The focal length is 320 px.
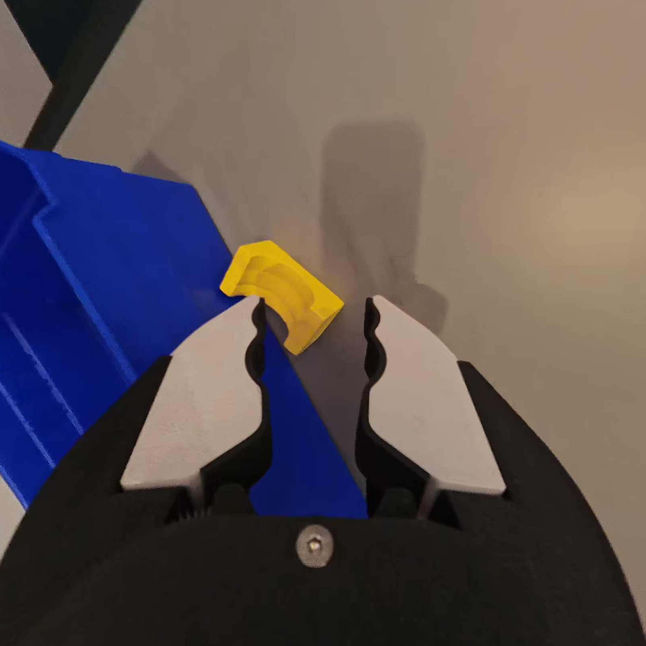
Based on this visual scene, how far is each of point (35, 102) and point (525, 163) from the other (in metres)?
0.33

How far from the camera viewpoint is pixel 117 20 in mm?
187

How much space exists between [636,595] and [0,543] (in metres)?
2.69

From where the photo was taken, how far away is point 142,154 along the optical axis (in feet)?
0.70

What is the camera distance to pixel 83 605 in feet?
0.14

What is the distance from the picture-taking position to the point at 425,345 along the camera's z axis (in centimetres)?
10.0

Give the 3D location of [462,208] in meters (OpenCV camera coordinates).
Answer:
(0.064, -0.053, 0.149)

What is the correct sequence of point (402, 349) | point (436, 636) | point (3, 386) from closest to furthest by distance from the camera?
point (436, 636) < point (402, 349) < point (3, 386)

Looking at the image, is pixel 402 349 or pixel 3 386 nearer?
pixel 402 349

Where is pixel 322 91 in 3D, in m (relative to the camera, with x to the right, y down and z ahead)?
(0.000, -0.114, 0.156)

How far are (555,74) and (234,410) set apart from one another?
164 millimetres

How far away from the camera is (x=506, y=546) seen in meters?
0.05

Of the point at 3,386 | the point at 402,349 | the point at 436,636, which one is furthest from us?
the point at 3,386

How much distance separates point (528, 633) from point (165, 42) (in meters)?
0.27

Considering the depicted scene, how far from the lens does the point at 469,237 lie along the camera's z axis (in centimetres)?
15.2

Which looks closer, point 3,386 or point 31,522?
point 31,522

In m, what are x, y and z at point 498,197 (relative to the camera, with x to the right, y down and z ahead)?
(0.077, -0.055, 0.142)

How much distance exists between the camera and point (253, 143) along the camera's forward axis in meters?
0.18

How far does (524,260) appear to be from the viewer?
0.478 ft

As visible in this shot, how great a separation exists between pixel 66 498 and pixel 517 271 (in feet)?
0.56

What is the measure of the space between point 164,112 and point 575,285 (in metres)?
0.24

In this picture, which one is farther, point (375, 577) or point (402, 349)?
point (402, 349)

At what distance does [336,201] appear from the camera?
17.1 centimetres
